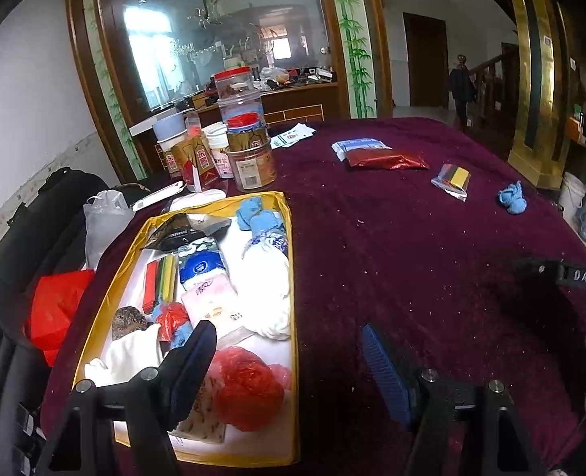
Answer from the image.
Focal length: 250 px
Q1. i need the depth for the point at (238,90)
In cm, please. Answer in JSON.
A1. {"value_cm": 48.7}

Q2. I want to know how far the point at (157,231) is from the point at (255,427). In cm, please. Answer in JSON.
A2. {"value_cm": 27.7}

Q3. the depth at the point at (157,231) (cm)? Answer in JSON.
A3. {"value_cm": 30.9}

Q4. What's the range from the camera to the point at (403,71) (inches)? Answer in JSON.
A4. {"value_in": 137.8}

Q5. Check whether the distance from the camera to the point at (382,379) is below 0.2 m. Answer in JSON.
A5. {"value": true}

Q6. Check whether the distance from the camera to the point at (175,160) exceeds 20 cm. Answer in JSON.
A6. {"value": true}

